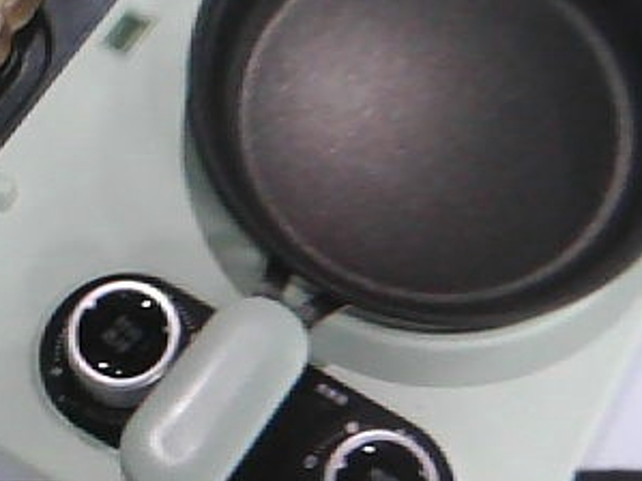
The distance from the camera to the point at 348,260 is 32.6 centimeters.
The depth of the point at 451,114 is 35.8 centimeters.
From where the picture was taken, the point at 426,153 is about 35.0 centimeters away.
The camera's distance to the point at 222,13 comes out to 34.1 centimeters.
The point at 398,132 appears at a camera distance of 35.2 centimeters.
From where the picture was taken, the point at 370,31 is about 36.6 centimeters away.
